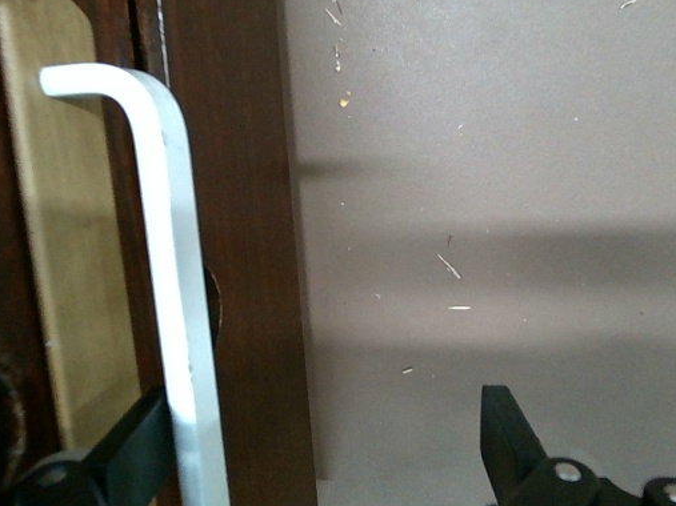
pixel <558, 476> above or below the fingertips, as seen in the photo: below
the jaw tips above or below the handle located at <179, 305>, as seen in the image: below
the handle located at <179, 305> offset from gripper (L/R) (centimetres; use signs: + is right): -3.5
